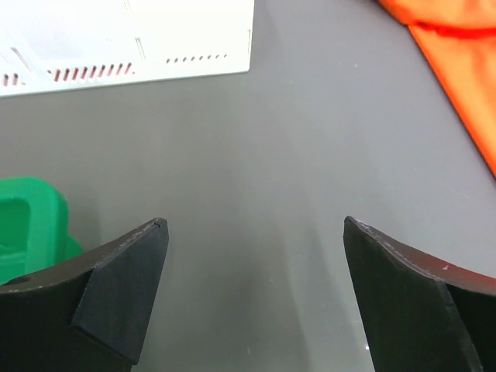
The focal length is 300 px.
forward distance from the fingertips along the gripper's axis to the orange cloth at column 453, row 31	22 centimetres.
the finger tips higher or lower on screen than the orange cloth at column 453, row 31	Lower.
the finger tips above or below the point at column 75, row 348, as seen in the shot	Above.
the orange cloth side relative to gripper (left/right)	Right.
